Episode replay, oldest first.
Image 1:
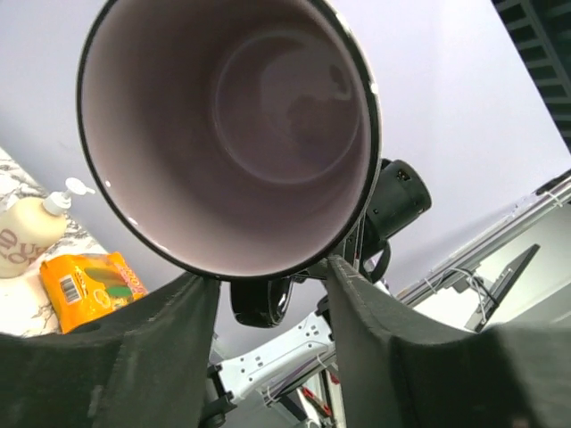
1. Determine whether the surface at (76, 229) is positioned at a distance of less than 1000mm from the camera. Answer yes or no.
yes
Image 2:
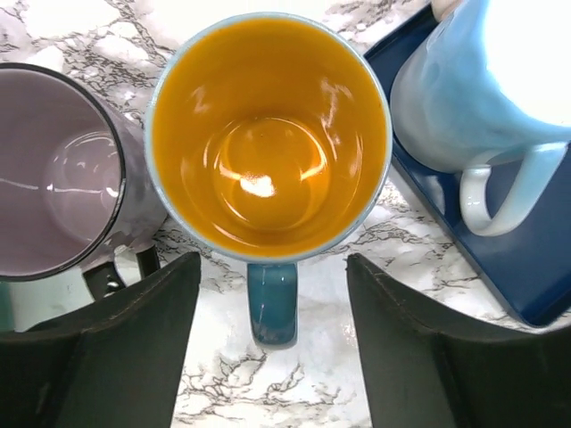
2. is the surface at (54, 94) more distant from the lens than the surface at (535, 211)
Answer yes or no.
no
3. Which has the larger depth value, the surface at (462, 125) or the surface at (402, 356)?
surface at (462, 125)
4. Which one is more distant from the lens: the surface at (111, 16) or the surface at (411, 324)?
surface at (111, 16)
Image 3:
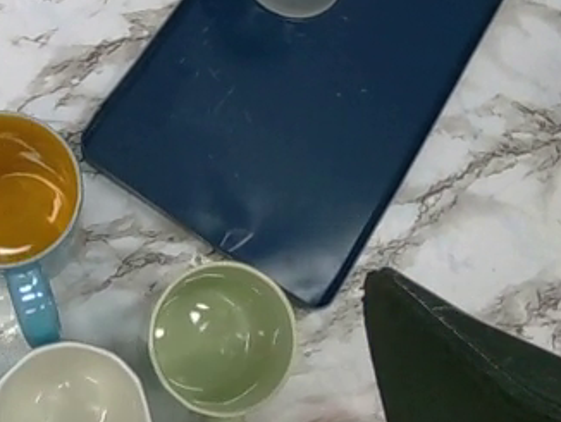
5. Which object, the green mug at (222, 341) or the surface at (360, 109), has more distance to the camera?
surface at (360, 109)
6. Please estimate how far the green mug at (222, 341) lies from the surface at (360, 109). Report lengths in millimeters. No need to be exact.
213
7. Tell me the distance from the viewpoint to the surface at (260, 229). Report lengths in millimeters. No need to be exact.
495
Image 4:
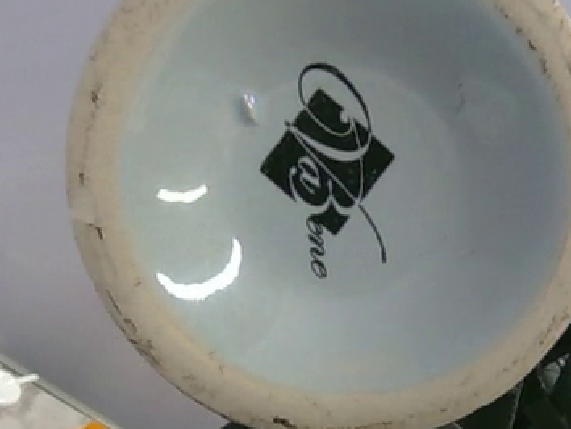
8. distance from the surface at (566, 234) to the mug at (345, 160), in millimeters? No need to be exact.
31
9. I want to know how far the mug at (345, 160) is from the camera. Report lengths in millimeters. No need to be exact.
88
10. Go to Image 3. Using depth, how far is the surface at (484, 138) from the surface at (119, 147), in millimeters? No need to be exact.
296
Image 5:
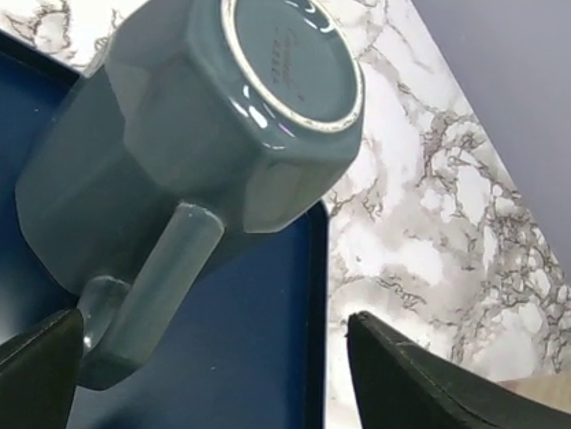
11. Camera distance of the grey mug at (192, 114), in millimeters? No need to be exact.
121
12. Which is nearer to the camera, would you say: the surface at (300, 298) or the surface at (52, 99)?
surface at (52, 99)
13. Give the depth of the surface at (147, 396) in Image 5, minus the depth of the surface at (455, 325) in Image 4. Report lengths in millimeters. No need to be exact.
115
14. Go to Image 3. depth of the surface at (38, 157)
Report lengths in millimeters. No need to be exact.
397
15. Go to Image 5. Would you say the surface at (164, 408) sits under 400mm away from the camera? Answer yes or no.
yes
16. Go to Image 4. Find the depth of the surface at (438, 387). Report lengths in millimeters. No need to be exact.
78
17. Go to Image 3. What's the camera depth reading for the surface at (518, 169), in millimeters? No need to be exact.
572
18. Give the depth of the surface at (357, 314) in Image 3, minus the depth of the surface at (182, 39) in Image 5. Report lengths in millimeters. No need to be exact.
385
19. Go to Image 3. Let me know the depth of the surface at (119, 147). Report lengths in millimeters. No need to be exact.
478
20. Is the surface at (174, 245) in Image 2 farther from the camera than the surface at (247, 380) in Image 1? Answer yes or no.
no
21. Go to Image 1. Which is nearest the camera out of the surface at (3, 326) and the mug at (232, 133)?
mug at (232, 133)
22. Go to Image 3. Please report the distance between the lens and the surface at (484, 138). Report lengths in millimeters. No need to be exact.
569
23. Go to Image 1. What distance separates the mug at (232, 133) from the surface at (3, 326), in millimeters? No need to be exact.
542
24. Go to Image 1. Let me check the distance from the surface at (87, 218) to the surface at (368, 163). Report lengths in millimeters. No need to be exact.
863
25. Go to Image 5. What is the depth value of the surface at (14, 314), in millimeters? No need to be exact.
176
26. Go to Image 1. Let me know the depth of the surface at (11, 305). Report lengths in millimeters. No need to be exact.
518
